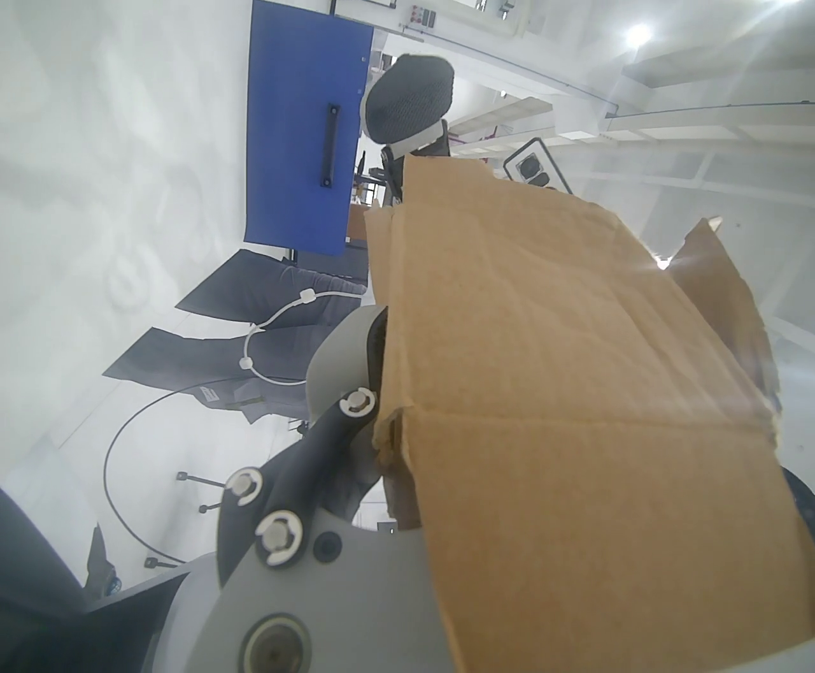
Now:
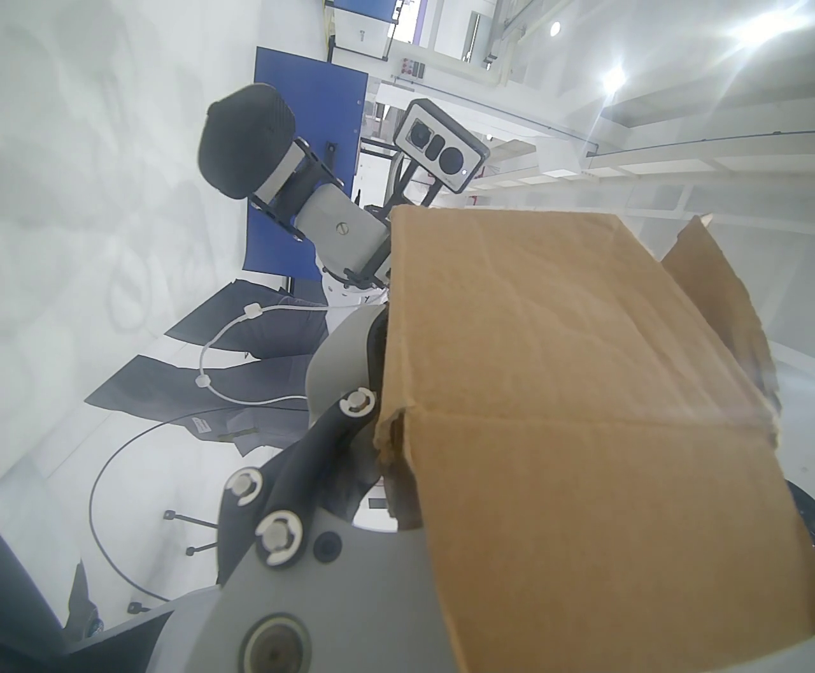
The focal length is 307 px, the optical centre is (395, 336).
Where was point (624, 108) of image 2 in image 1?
[647, 67]
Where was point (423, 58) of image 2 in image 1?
[434, 6]
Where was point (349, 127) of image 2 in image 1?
[353, 87]
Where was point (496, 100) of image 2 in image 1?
[512, 53]
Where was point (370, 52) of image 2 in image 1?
[376, 1]
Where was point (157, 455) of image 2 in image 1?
[168, 420]
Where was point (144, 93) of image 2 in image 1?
[131, 60]
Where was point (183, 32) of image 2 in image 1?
out of view
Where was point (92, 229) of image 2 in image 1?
[82, 213]
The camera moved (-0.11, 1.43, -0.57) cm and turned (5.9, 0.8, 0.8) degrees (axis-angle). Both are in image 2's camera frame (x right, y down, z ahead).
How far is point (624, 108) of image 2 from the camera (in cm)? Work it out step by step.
Match in image 1: (647, 67)
Lens distortion: too large to triangulate
Depth by eye ≈ 459.1 cm
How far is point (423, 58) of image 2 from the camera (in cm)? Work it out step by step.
Match in image 1: (434, 6)
Lens distortion: too large to triangulate
Depth by eye ≈ 464.2 cm
